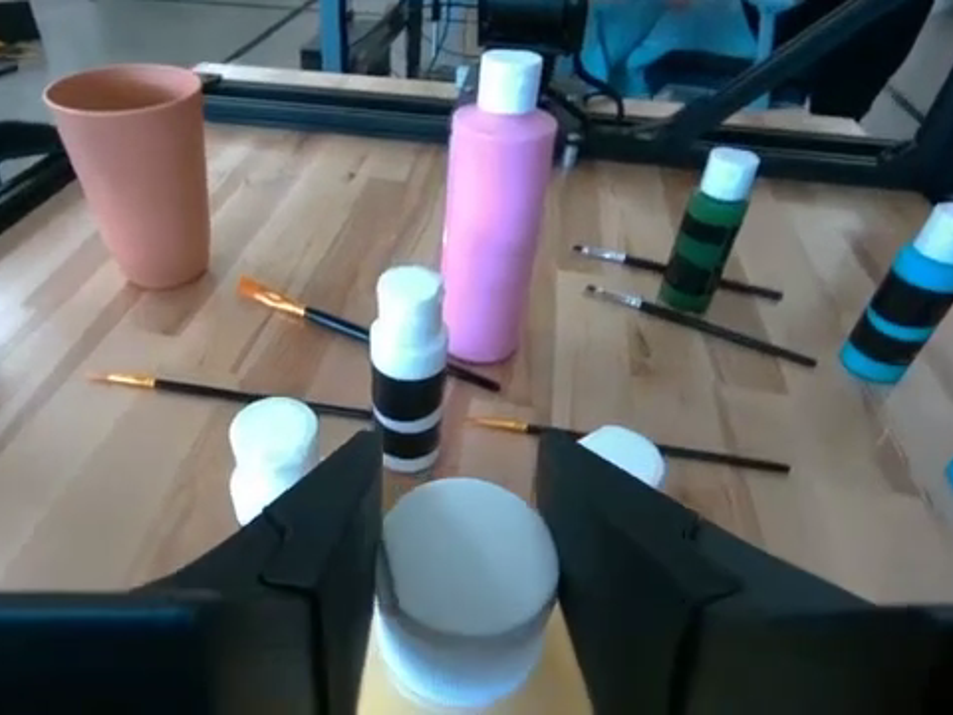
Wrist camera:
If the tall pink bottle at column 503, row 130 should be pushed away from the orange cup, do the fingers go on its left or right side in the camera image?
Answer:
left
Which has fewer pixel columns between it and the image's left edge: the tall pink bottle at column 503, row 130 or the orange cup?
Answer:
the orange cup
